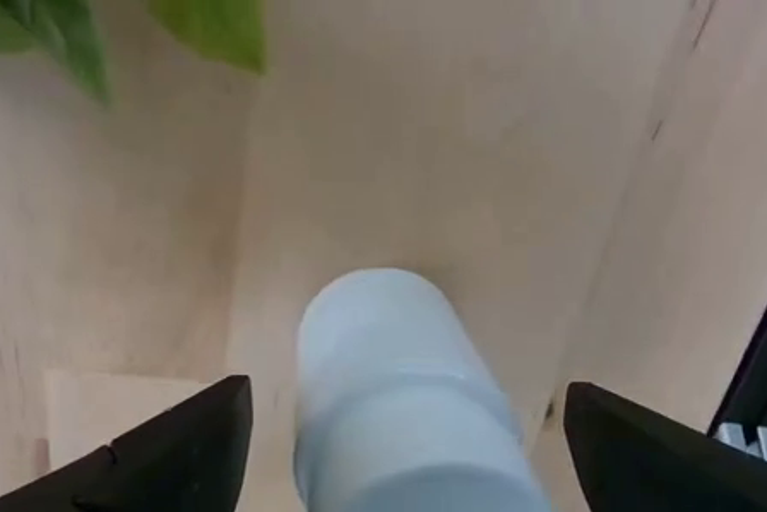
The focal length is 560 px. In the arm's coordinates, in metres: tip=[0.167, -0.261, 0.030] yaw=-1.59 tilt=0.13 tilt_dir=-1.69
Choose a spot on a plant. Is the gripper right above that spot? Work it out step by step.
Plant: at (14, 24)
Spot straight below the gripper: (417, 409)
Gap right in the image: about -0.075 m
Gap up in the image: about 0.072 m
Image right, in the arm's axes = (cos(yaw), sin(yaw)) = (cos(-1.59), sin(-1.59)) = (-0.019, -1.000)
Image up, in the arm's axes = (-sin(yaw), cos(yaw)) = (1.000, -0.019)
Move = gap right * image right + gap up * image up = -0.075 * (-0.019, -1.000) + 0.072 * (1.000, -0.019) = (0.073, 0.074) m
New position = tip + move = (0.167, -0.261) + (0.073, 0.074) = (0.240, -0.187) m
Length of the move = sqrt(0.073^2 + 0.074^2) = 0.104 m
Lined up (within 0.02 m)? 0.104 >= 0.02, so no
